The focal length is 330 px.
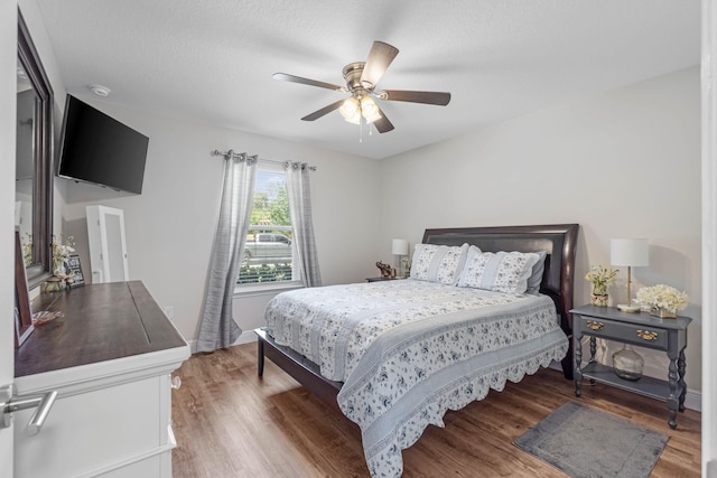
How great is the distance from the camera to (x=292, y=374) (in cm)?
256

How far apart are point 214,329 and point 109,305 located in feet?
8.03

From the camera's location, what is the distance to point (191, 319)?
12.4 ft

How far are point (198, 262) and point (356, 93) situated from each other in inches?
105

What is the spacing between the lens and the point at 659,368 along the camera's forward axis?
8.93 feet

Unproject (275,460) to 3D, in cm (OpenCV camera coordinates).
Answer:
(-49, 130, 195)

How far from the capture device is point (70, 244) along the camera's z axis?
3.00m

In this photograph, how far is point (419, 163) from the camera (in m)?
4.80

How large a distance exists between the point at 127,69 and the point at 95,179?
2.96ft

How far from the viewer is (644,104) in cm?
279

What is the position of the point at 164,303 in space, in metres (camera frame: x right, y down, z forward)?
(-2.11, 0.71, 3.62)

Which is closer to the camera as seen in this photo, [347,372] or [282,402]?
[347,372]

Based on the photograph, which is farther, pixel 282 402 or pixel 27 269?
pixel 282 402

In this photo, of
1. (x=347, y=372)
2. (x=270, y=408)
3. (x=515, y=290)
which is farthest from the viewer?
(x=515, y=290)

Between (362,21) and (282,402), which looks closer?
(362,21)

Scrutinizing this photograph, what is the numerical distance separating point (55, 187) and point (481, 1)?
3.25 m

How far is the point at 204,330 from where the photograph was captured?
3.77 meters

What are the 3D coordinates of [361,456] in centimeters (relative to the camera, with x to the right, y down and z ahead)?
(2, 129, 198)

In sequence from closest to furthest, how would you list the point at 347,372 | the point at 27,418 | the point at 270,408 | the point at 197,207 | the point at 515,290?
the point at 27,418 → the point at 347,372 → the point at 270,408 → the point at 515,290 → the point at 197,207

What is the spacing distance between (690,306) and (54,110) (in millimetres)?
4852

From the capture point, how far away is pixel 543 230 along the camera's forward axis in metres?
3.35

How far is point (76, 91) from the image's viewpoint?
2.96 m

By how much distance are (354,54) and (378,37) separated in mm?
243
